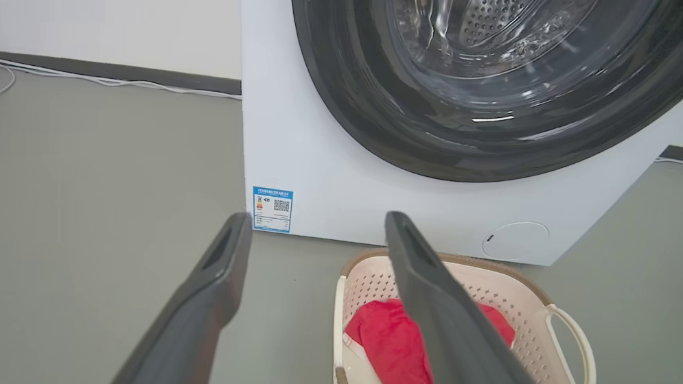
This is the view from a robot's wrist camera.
nearest pick (the point at (118, 199), the point at (1, 107)) ... the point at (118, 199)
the point at (541, 126) camera depth ... 18.3 inches
the point at (346, 80) depth (from camera) ... 16.2 inches
camera-to-point at (609, 301) distance ... 27.0 inches
the point at (251, 374) camera range ... 18.5 inches
